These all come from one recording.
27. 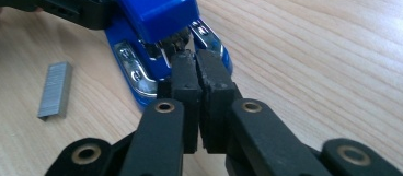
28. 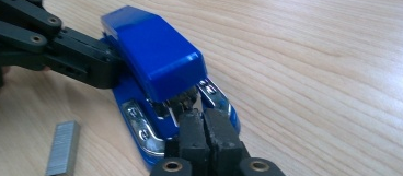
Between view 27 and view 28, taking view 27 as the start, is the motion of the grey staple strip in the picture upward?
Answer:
no
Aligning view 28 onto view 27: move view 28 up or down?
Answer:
up
